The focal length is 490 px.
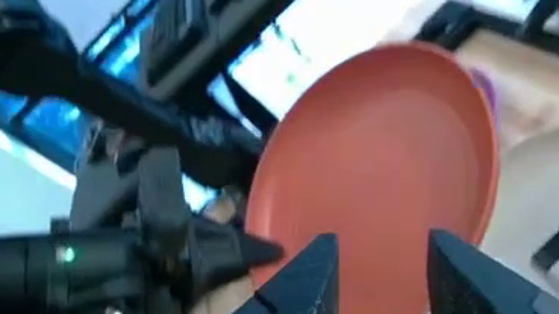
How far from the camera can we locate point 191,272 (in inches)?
12.37

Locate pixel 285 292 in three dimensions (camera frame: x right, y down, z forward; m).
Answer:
(0.001, 0.020, 0.074)

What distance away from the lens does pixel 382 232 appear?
317mm

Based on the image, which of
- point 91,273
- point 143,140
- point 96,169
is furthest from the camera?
point 96,169

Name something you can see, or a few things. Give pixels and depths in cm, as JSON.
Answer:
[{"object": "orange plate", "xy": [371, 197], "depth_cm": 33.6}]

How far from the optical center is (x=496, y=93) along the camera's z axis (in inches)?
21.66

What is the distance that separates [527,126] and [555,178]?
0.08 m

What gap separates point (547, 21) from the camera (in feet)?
1.76

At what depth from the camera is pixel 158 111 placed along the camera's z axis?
56.8cm

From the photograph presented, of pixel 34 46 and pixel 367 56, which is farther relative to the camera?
pixel 34 46

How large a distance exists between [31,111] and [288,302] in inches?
142.10

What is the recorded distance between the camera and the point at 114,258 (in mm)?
304

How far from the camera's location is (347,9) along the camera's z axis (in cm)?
303.0

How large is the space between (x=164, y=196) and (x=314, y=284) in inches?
8.04

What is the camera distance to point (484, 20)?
62.6 cm

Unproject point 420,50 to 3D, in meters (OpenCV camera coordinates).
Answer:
(0.089, -0.066, 0.301)

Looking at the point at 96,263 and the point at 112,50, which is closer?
the point at 96,263

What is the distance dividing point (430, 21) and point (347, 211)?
457mm
